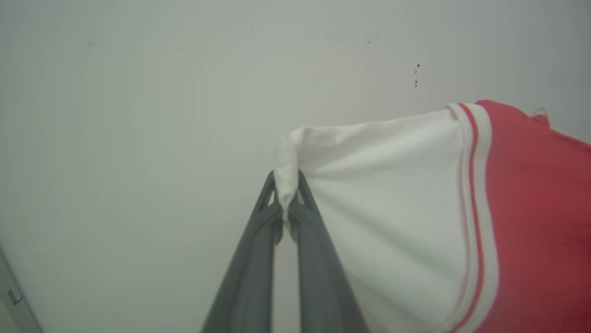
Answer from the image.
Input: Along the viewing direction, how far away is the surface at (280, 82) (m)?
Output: 0.379 m
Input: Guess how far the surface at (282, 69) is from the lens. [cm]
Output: 37.7 cm
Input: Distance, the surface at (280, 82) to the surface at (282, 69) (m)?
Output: 0.021 m
